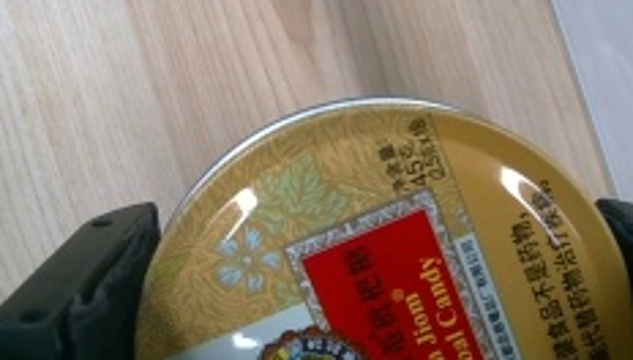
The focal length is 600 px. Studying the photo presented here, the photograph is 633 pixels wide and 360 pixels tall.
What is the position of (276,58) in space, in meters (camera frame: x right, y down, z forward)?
(-0.010, -0.030, 0.147)

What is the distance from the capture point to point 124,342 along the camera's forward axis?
74 millimetres

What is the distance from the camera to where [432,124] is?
0.228ft

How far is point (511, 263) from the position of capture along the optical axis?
7.1 cm

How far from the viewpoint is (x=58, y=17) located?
0.474 ft

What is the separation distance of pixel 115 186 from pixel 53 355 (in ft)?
0.279

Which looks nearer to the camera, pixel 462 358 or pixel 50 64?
pixel 462 358

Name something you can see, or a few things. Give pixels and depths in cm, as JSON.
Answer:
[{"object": "round candy tin", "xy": [388, 331], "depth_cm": 7.2}]

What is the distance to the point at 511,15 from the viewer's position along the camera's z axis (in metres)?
0.151

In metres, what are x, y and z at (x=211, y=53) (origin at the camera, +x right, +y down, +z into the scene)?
(-0.026, -0.031, 0.146)

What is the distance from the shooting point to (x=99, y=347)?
6.8cm

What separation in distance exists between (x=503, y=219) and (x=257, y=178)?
30 millimetres

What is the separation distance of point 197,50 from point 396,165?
0.090m

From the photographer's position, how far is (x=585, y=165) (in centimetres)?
15.0

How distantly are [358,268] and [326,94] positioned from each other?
82 millimetres

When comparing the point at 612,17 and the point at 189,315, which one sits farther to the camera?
the point at 612,17

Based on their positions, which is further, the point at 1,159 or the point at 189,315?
the point at 1,159

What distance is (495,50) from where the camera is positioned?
5.92 inches
